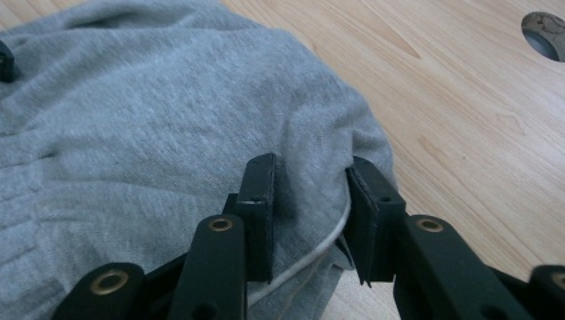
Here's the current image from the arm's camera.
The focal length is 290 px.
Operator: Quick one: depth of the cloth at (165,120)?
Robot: 4.6 in
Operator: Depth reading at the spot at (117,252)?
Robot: 3.7 in
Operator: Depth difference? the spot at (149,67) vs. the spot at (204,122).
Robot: 1.0 in
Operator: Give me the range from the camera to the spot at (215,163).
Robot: 4.2 in
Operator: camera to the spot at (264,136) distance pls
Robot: 4.3 in
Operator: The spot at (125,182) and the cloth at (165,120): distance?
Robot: 1.1 in
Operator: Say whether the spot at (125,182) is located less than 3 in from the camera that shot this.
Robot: No
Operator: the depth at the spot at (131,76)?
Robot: 5.3 in
